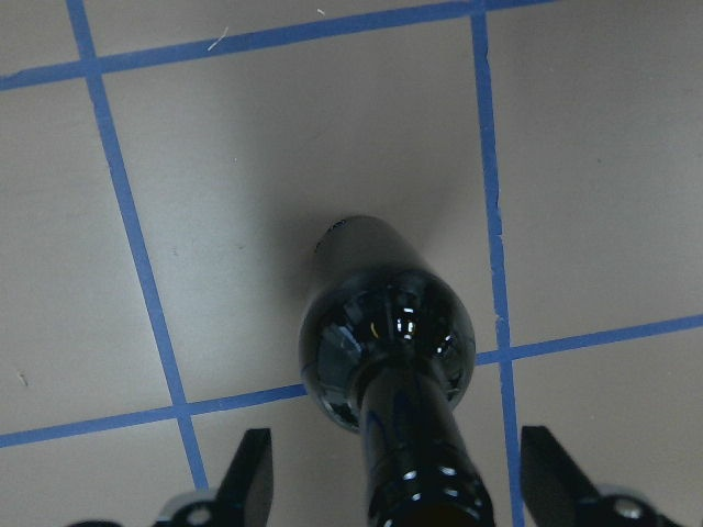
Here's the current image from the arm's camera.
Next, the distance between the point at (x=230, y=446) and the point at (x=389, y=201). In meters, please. 0.217 m
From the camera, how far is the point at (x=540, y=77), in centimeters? 32.7 cm
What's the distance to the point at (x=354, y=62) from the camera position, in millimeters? 318 mm
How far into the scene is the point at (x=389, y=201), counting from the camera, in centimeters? 34.1 cm
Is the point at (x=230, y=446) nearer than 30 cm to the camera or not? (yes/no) No
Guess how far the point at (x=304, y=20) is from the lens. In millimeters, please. 310 mm
